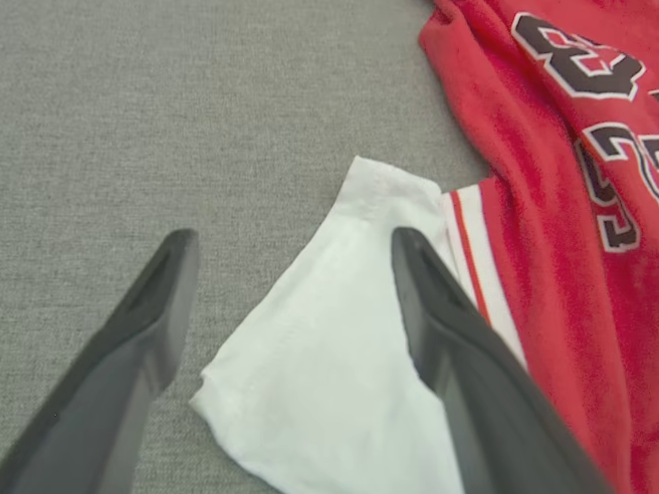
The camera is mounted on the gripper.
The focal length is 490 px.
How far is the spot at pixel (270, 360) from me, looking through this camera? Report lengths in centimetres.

approximately 17.3 centimetres

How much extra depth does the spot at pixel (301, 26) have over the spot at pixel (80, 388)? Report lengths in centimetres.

approximately 21.7 centimetres

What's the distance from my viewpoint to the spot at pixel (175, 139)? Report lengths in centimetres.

approximately 21.7 centimetres

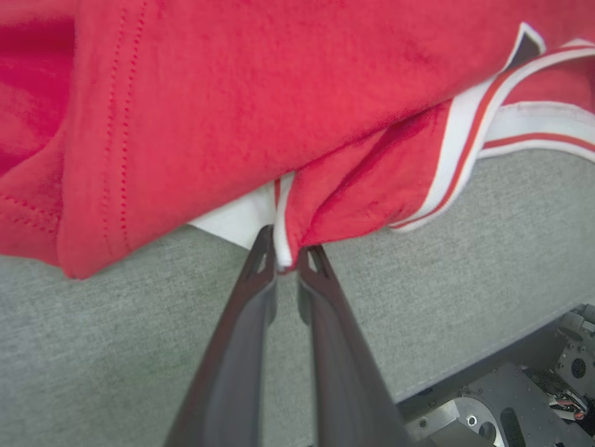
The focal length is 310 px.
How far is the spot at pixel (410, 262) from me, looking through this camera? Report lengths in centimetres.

approximately 13.6 centimetres

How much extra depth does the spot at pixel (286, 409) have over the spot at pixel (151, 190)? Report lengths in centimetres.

approximately 3.4 centimetres

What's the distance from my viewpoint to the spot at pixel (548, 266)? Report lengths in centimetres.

approximately 15.7 centimetres

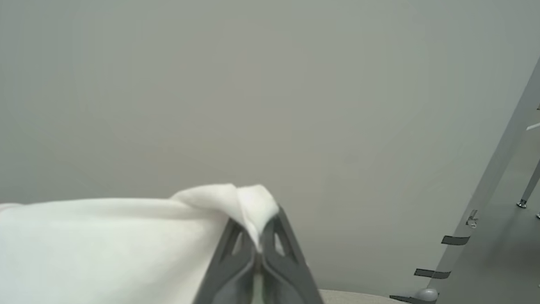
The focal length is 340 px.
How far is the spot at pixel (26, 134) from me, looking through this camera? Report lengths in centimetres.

approximately 63.2 centimetres

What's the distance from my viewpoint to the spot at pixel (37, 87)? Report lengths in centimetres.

approximately 57.9 centimetres

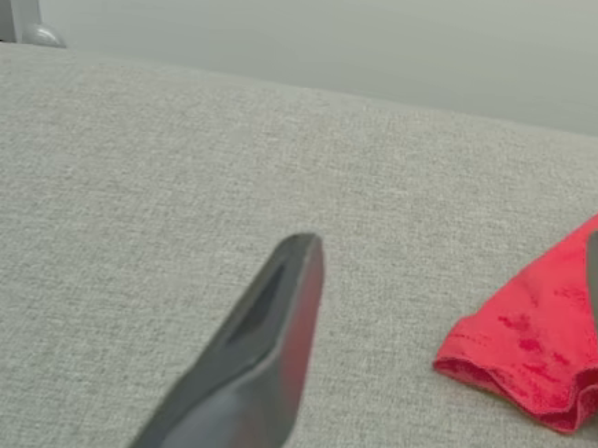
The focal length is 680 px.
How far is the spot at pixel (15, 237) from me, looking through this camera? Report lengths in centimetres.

approximately 28.5 centimetres

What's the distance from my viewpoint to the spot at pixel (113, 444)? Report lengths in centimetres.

approximately 21.4 centimetres

